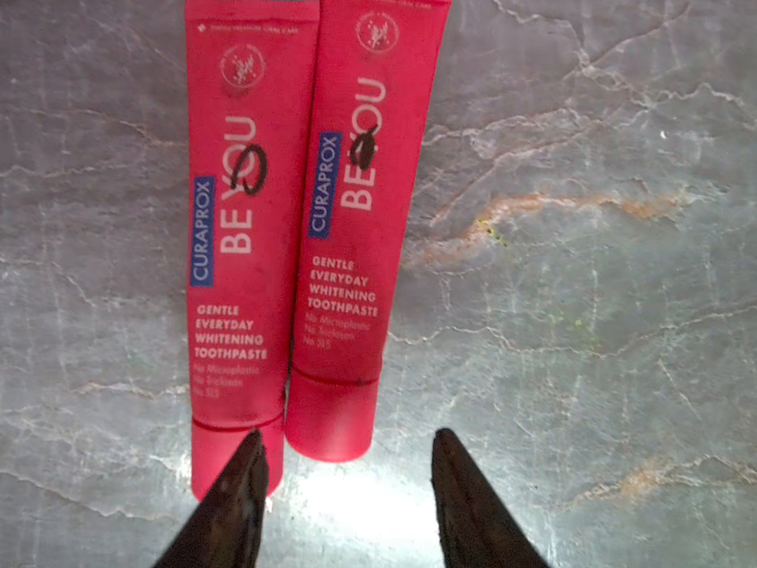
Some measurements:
Q: my fingertips and the red cap at [332, 409], less than 8 millimetres apart?
A. No
B. Yes
A: A
Q: How far forward until the jaws are level with the tube at [380, 10]?
A. 141 millimetres
B. 85 millimetres
A: B
Q: Which way and how far, horizontally and vertically, to line the fingers up with the tube at [380, 10]?
A. 11 millimetres right, 94 millimetres down
B. 11 millimetres right, 94 millimetres up
A: B
